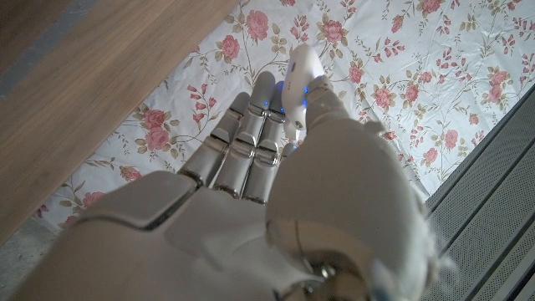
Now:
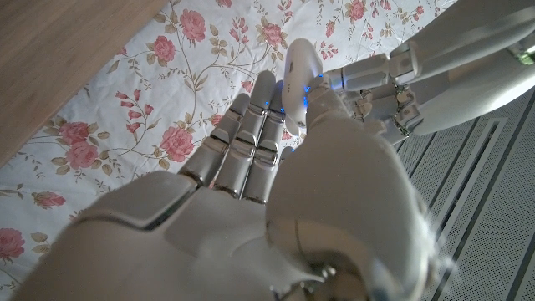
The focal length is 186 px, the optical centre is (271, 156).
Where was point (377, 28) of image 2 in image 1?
[456, 20]
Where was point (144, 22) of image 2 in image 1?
[216, 23]
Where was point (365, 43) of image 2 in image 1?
[439, 39]
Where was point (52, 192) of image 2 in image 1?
[133, 167]
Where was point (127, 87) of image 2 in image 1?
[197, 81]
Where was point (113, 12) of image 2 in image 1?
[196, 12]
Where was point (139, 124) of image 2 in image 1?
[203, 114]
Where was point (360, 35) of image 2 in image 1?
[434, 30]
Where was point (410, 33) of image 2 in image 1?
[501, 26]
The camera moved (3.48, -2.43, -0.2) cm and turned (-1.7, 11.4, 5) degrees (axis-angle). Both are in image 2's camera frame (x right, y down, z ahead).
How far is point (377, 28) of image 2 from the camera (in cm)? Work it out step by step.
Same point in image 1: (456, 20)
Lens distortion: small, but non-square pixels can throw off triangulation
Depth: about 67.0 cm
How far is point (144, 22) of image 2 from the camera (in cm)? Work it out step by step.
Same point in image 1: (216, 23)
Lens distortion: small, but non-square pixels can throw off triangulation
Depth: about 40.8 cm
